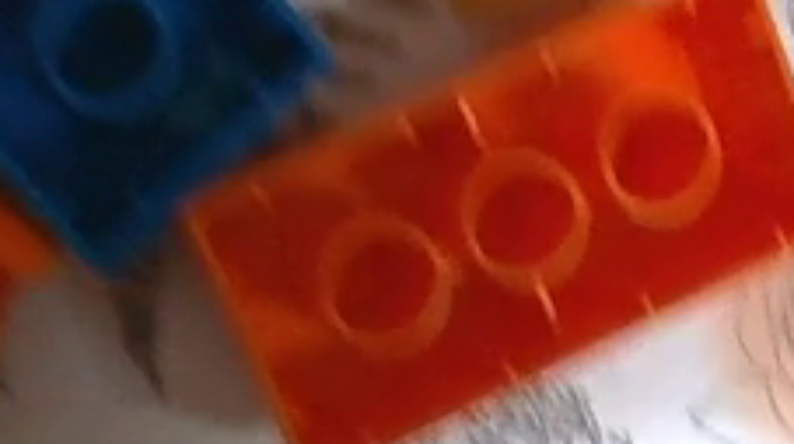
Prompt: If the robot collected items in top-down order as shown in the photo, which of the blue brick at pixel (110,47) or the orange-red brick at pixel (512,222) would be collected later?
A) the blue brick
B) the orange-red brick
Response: B

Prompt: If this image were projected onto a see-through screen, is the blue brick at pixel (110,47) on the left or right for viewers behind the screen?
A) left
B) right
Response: B

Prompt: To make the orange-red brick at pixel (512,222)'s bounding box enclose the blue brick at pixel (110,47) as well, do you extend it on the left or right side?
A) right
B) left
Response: B

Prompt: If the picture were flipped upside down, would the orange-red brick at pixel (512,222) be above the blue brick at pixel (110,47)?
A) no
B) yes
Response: B

